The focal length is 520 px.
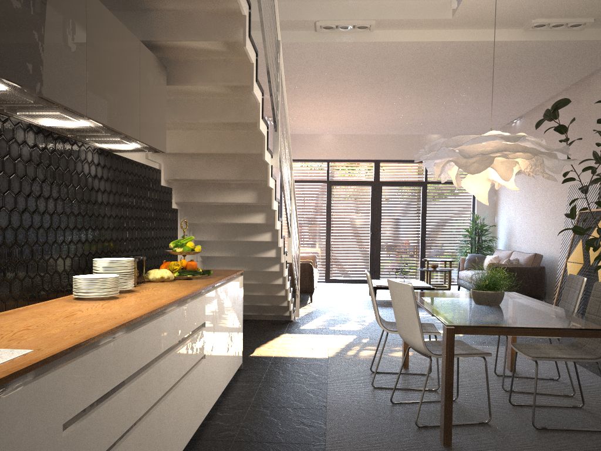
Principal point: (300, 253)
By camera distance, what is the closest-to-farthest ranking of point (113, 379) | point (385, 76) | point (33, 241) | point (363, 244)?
1. point (113, 379)
2. point (33, 241)
3. point (385, 76)
4. point (363, 244)

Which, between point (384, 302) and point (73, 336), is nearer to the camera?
point (73, 336)

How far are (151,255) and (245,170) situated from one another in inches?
39.2

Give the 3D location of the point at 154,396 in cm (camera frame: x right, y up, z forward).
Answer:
(-65, -64, 233)

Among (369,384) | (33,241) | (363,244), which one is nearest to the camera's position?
(33,241)

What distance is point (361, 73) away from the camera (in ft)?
23.5

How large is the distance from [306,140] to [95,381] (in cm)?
1087

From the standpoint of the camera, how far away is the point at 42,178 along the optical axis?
247 centimetres

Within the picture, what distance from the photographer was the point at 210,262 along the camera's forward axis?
5.71 m

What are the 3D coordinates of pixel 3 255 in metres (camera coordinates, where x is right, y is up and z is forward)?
(-1.25, 0.00, 2.18)

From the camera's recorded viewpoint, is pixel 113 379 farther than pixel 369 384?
No

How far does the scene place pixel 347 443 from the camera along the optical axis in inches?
119

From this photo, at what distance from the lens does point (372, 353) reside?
208 inches

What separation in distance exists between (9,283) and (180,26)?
1.71 m

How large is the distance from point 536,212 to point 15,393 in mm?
9751

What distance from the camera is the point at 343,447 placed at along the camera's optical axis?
298 centimetres

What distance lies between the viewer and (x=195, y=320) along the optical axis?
9.90 feet

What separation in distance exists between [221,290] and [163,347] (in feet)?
4.23

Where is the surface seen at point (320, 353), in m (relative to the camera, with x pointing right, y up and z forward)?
(0.20, -1.01, 5.28)

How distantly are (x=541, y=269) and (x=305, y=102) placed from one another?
15.9 feet

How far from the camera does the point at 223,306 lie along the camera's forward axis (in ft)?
12.4

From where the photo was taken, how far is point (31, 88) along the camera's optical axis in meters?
1.78

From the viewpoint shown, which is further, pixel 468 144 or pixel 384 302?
pixel 384 302
